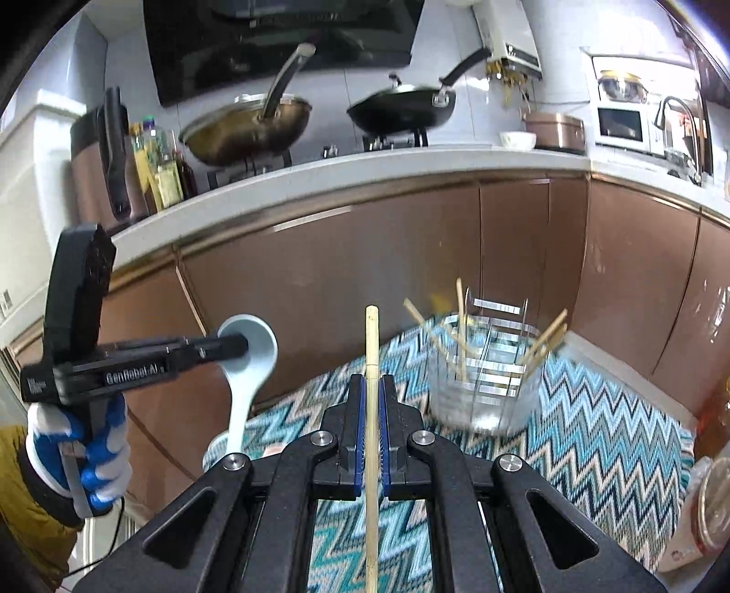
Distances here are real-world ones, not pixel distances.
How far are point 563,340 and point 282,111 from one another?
1.310 m

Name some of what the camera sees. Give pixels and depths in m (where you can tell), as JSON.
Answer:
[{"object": "zigzag cloth", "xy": [593, 438], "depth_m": 0.270}, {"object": "clear divided holder", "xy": [484, 388]}]

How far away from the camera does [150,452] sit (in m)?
0.431

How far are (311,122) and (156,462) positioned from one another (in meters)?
1.117

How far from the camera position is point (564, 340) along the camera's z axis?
1037mm

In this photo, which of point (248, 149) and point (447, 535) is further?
point (248, 149)

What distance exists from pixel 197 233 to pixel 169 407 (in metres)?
0.342

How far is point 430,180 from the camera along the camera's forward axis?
0.459 meters

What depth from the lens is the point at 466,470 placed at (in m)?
0.065

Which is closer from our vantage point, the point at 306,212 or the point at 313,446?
the point at 313,446

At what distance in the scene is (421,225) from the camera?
49.2 cm

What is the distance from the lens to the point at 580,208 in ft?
2.351

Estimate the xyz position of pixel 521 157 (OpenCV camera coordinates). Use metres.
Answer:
(0.349, -0.356, 0.515)

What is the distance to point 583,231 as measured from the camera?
2.545 feet

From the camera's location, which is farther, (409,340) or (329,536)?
(409,340)

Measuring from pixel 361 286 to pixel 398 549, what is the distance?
407 mm

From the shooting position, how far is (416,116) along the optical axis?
1.939 ft

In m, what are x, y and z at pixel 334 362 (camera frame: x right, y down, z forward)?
(-0.071, 0.100, 0.538)
